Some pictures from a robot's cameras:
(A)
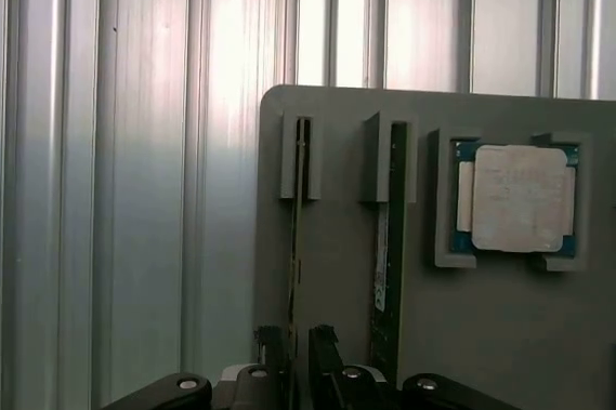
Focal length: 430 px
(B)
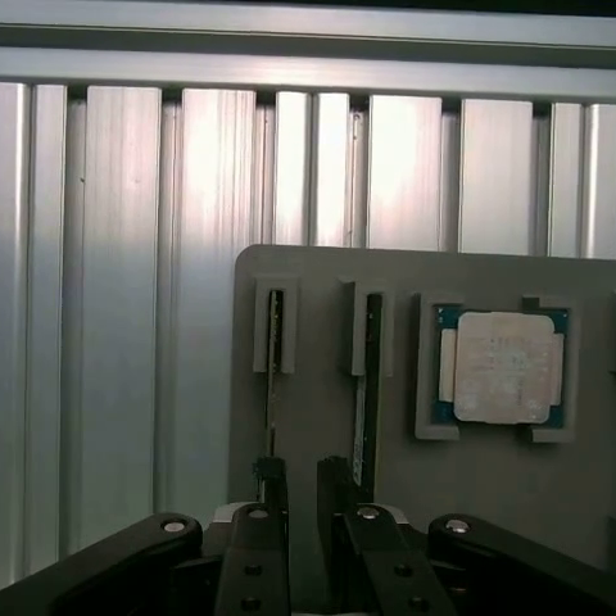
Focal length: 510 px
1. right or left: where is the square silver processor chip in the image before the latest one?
Right
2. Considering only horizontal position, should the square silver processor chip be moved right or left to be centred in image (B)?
Left
